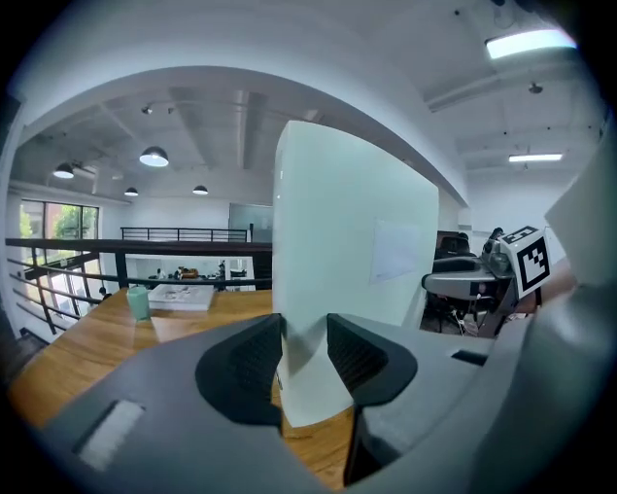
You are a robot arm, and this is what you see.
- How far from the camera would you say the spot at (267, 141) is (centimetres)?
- It's about 369.5 centimetres away.
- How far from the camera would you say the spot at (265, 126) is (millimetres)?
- 3032 millimetres, roughly.
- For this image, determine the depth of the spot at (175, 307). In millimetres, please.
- The spot at (175, 307) sits about 421 millimetres away.
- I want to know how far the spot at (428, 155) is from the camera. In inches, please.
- It's about 59.3 inches away.
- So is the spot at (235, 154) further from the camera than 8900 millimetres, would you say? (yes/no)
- No.
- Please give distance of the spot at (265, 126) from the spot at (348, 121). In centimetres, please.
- I'd say 307.9 centimetres.
